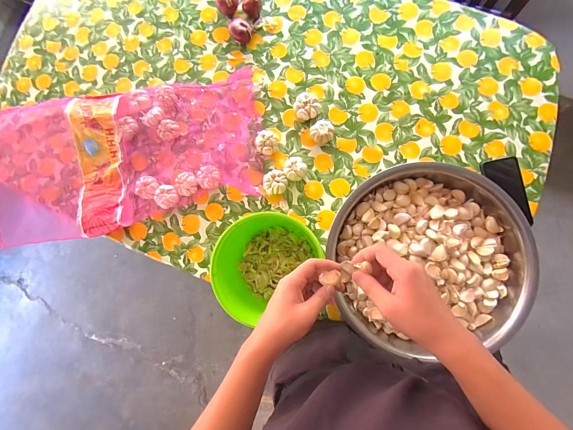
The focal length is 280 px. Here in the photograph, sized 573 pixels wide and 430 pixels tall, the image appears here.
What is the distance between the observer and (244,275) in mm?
654

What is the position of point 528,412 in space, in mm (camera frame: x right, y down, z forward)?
(240, 195, 279)

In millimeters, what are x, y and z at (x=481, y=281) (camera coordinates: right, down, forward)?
(376, 128, 543)

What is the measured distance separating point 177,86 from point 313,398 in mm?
760

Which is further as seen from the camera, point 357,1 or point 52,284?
point 52,284

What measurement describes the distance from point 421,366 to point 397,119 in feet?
1.741

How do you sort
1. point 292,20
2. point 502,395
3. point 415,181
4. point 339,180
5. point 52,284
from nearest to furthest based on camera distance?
1. point 502,395
2. point 415,181
3. point 339,180
4. point 292,20
5. point 52,284

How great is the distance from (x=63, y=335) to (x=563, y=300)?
231.7 cm

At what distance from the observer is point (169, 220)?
2.355 feet

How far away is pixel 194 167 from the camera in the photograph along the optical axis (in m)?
0.728

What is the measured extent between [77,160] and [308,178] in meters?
0.600

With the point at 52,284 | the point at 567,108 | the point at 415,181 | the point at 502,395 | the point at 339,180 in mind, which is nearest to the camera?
the point at 502,395

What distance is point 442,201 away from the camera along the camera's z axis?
572 millimetres

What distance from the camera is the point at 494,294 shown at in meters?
0.534

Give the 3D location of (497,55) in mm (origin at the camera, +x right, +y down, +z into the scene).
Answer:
(504, -381, 673)

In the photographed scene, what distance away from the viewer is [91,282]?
4.785 feet

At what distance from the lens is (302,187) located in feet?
2.261

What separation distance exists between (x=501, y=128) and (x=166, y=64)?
860 millimetres

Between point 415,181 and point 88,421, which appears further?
point 88,421

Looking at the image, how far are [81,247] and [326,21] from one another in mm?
1566

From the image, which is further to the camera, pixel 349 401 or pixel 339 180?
pixel 339 180

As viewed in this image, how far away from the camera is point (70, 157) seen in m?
0.760

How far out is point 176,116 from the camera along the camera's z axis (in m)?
0.733
